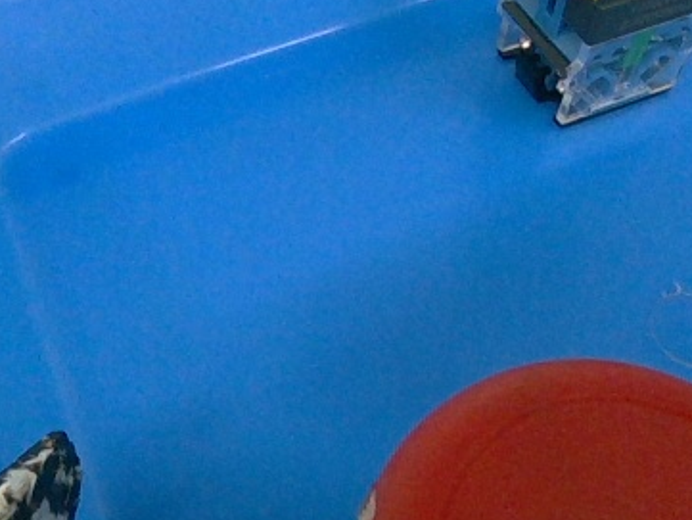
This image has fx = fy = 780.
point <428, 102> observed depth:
7.2 inches.
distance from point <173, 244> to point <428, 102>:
2.7 inches.
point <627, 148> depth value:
6.9 inches.
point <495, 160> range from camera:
6.8 inches.
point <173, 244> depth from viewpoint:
6.2 inches.
